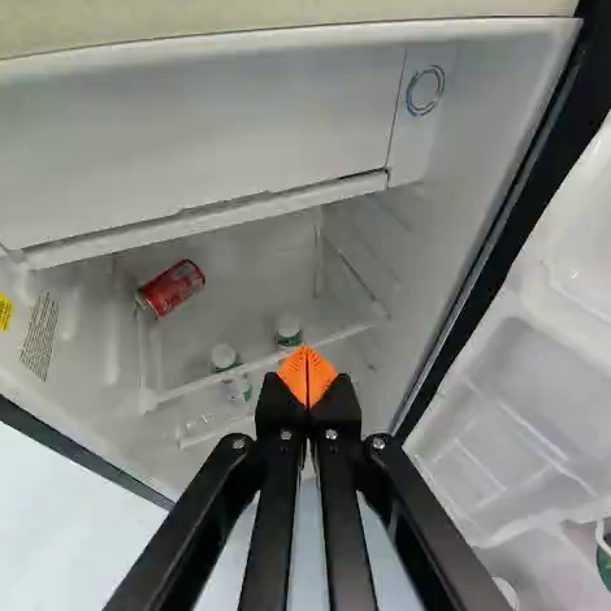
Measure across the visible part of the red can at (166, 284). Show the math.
Physical size ≈ 6.8 cm
Edge pixels: (159, 273), (180, 304)
Size in pixels = √((180 - 159)² + (304 - 273)²) = 37 px
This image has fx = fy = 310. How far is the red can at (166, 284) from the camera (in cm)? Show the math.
Depth = focal length · physical size / size in pixels = 310 · 6.8 / 37 = 57.0 cm
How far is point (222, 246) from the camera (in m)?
0.603
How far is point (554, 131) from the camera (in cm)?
22.5
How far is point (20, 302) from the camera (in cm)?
24.3
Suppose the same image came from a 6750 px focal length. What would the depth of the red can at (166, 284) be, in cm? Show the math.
Depth = focal length · physical size / size in pixels = 6750 · 6.8 / 37 = 1240.5 cm
